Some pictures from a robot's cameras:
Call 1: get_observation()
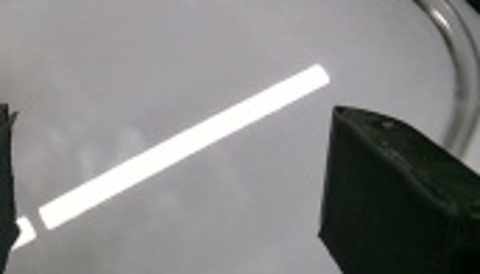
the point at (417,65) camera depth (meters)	0.197
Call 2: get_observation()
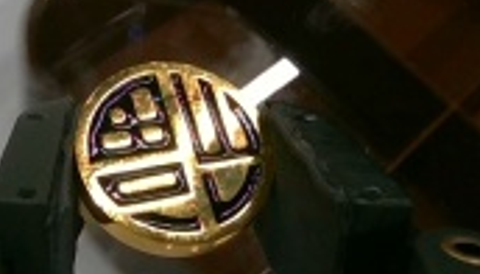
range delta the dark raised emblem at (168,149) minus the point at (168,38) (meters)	-0.182
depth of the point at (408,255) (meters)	0.078
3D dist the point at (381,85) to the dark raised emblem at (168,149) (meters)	0.185
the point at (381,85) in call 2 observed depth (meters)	0.266
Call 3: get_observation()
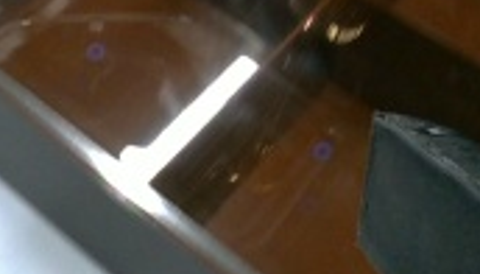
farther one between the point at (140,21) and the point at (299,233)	point at (140,21)
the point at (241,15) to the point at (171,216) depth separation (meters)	0.116
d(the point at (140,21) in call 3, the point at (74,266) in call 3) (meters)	0.116
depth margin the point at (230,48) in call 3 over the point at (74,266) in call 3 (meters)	0.063
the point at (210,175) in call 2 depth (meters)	0.095
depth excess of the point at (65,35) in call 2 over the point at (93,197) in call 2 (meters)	0.140
